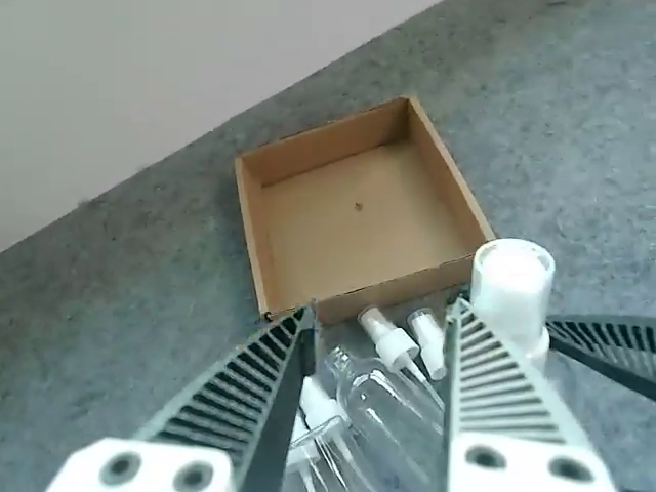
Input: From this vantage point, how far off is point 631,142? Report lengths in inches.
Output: About 13.8 inches.
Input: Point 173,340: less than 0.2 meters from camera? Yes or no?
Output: No
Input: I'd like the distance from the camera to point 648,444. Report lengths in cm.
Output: The depth is 24.5 centimeters.
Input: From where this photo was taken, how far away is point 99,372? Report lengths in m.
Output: That's 0.343 meters.
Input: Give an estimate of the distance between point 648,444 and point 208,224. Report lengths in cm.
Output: It comes to 33.8 centimeters.
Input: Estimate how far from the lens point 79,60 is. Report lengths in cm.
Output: Somewhere near 37.3 centimeters.
